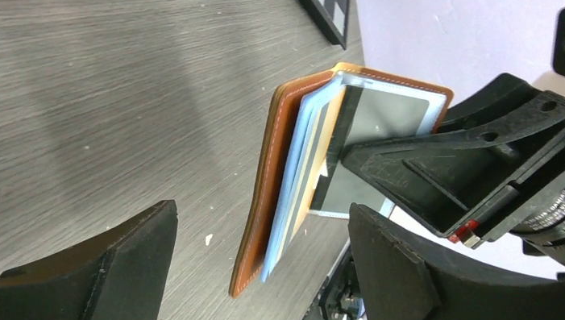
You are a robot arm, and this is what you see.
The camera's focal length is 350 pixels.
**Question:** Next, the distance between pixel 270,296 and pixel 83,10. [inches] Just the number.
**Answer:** 12.5

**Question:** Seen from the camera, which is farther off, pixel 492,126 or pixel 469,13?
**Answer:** pixel 469,13

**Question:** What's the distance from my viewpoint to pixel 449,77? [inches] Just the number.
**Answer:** 25.8

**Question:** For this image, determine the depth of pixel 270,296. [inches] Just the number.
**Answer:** 15.1

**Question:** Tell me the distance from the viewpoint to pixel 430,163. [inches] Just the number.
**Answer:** 8.2

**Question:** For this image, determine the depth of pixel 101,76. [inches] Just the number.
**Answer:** 8.5

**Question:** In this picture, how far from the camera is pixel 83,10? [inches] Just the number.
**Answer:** 8.2

